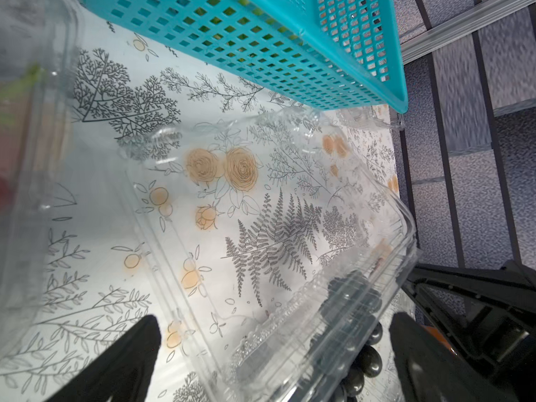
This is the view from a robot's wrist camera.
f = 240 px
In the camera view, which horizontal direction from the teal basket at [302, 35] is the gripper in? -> left
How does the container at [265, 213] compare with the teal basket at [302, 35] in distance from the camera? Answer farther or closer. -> farther
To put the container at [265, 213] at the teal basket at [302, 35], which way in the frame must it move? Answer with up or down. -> up
